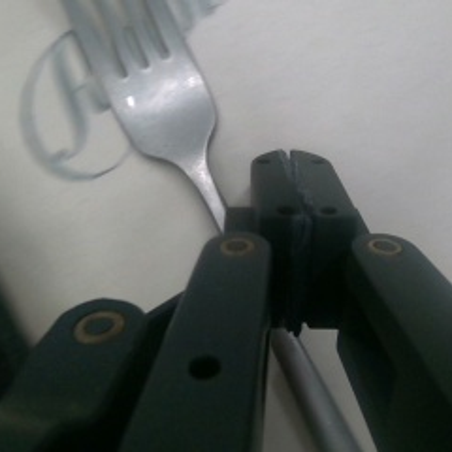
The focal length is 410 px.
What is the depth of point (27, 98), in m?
0.10
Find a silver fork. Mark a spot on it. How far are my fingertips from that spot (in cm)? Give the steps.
Where the fingertips would meet: pixel (278, 208), depth: about 10.8 cm
Silver fork: pixel (149, 80), depth: about 10.4 cm
Ahead = object depth - fingertip depth = 10.4 - 10.8 = -0.4 cm
Right of the fingertips: about -3.3 cm
Down from the fingertips: about -3.3 cm
Straight-line distance = sqrt(ahead^2 + right^2 + down^2) = sqrt((-0.4)^2 + (-3.3)^2 + (-3.3)^2) = 4.7 cm
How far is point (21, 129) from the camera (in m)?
0.10
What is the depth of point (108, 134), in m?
0.10
